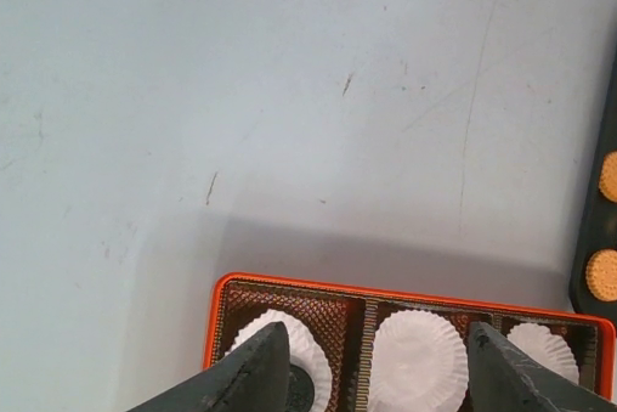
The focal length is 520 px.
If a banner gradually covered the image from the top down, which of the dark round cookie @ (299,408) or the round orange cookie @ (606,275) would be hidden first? the round orange cookie
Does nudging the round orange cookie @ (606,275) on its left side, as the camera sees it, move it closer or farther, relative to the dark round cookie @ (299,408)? farther
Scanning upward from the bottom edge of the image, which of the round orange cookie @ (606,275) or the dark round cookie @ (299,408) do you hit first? the dark round cookie
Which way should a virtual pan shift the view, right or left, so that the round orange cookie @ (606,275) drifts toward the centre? right
